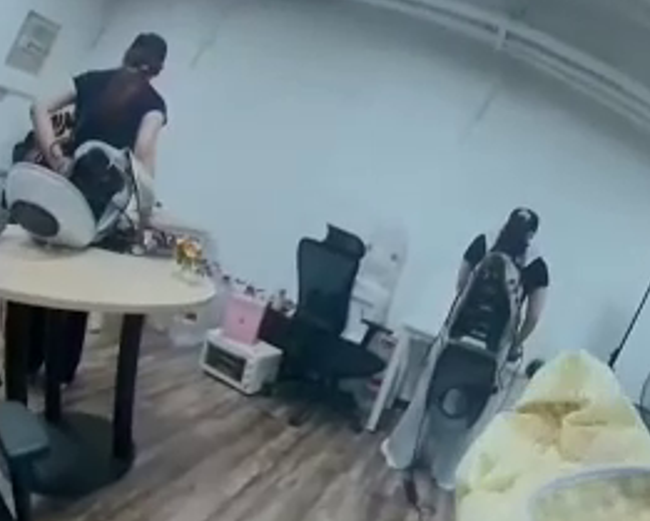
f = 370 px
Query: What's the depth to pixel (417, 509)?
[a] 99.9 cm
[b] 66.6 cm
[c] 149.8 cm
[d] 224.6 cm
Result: [c] 149.8 cm
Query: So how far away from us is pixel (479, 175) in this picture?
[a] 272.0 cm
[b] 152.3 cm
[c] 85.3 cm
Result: [a] 272.0 cm
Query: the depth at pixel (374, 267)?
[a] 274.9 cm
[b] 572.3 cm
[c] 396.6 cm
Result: [a] 274.9 cm
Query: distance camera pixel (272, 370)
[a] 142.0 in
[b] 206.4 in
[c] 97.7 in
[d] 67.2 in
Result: [c] 97.7 in
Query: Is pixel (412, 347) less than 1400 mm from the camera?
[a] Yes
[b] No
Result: [b] No
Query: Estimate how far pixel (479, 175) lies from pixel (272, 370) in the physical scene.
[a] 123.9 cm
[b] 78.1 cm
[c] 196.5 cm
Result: [c] 196.5 cm
